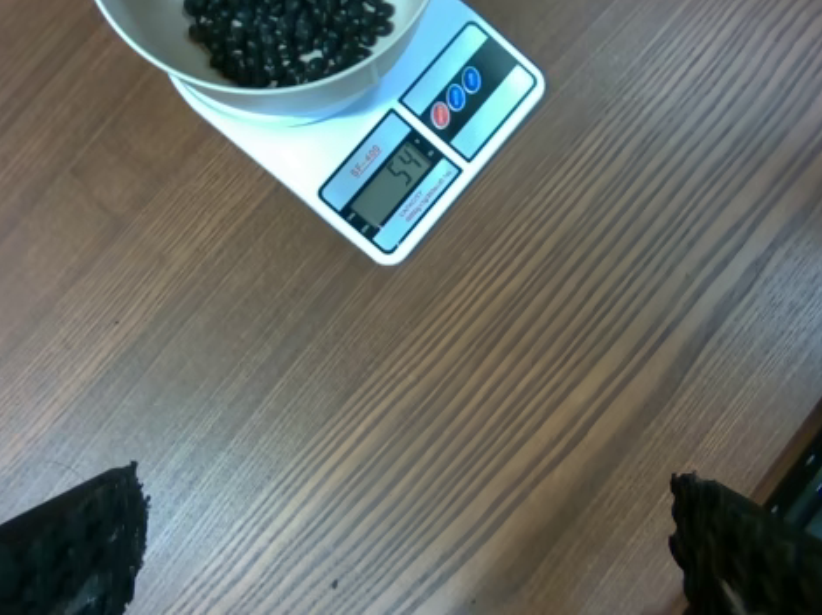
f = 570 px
The distance separating the scale at (378,163) from the fingertips is twenty-six centimetres.
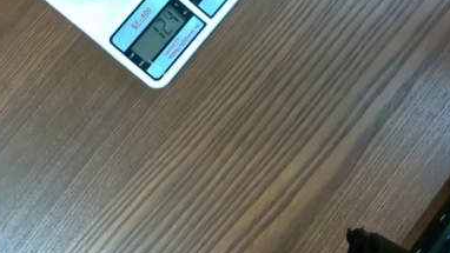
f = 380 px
The distance separating the scale at (150,19) from the fingertips is twenty-six centimetres.
